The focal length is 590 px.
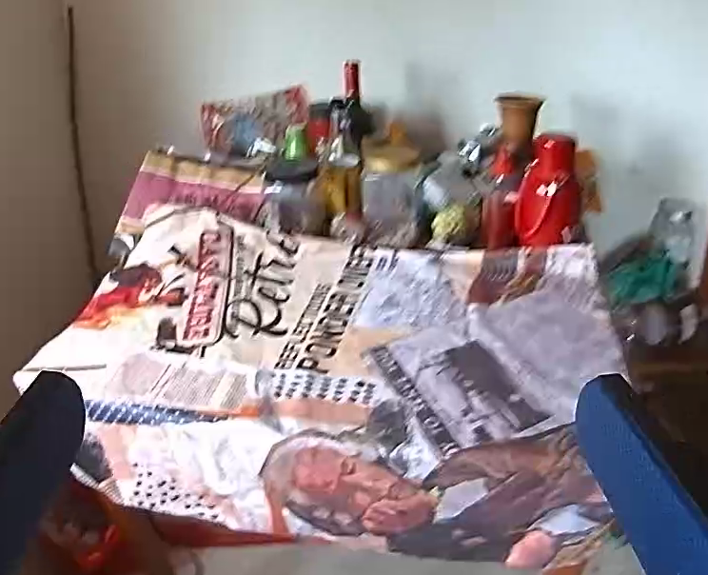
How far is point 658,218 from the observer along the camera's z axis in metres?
1.140

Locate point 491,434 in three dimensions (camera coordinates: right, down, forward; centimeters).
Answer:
(14.2, 15.4, 58.6)

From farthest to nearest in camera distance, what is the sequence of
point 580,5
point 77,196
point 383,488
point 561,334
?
point 77,196 > point 580,5 > point 561,334 > point 383,488

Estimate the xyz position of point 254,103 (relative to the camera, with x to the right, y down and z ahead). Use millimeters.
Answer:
(-216, -398, 1219)

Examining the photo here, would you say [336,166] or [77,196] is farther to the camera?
[77,196]

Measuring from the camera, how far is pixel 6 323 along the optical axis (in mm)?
1157

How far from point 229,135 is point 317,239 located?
44.4cm

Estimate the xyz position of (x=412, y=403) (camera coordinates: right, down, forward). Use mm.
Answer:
(65, 129, 642)

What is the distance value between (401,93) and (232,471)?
82.4 cm

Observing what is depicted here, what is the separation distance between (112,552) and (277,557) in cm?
37.1

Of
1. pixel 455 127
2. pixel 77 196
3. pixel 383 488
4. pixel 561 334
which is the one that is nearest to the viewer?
pixel 383 488

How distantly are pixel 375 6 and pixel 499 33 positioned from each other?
0.831ft

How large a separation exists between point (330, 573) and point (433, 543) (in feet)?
2.176

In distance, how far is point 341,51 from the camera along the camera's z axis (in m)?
1.136

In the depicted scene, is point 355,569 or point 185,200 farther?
point 355,569

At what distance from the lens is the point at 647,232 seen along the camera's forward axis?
118.7cm

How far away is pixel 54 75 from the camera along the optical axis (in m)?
1.220

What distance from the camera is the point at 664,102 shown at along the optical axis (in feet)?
3.404

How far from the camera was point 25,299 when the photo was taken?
1214mm

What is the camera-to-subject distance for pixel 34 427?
0.092 metres

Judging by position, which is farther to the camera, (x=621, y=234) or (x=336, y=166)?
(x=621, y=234)

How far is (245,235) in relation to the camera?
3.088 feet

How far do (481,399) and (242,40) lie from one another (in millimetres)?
918
